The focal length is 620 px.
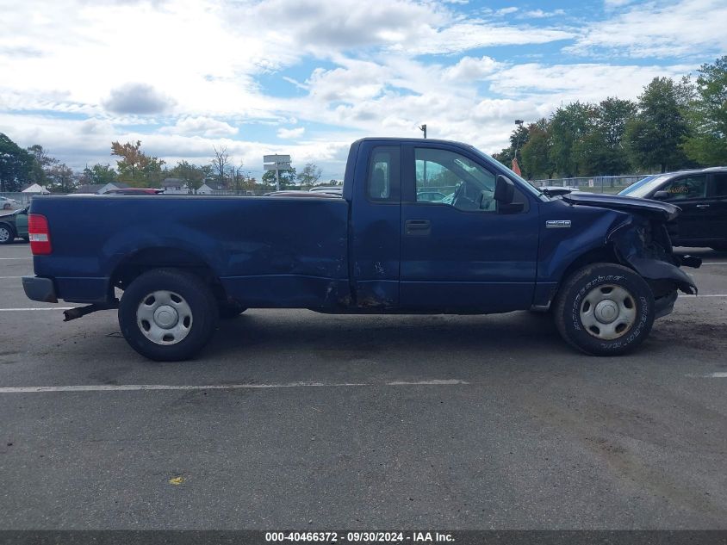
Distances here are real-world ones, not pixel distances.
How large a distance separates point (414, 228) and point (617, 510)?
3.06 meters

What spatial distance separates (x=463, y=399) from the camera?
4789mm

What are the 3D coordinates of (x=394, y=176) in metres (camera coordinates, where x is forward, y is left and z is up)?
(5.73, -0.29, 0.89)

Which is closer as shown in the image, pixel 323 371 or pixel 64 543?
pixel 64 543

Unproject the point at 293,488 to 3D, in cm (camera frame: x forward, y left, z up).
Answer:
(345, 39, -120)

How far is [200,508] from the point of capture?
326cm

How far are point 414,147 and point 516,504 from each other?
11.4 feet

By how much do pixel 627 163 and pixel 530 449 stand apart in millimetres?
54680

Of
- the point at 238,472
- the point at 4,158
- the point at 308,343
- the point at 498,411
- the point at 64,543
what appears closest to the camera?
the point at 64,543

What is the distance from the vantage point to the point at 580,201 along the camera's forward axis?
6.03 metres

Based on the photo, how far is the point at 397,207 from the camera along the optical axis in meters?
5.67

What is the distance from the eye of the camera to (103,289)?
19.0ft

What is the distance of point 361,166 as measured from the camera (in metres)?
5.76

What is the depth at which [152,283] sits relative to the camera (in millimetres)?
5739

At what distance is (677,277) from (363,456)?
3.73 m

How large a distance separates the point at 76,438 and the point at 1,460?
448 millimetres

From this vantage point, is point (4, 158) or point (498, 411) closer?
point (498, 411)

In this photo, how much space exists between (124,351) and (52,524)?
3.33 m

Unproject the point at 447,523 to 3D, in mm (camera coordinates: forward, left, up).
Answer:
(3097, -417, -1245)

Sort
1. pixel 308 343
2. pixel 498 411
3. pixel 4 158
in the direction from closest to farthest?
pixel 498 411
pixel 308 343
pixel 4 158

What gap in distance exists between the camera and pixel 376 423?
4344 millimetres

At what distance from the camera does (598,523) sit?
309cm

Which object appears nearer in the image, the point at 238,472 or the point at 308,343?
the point at 238,472
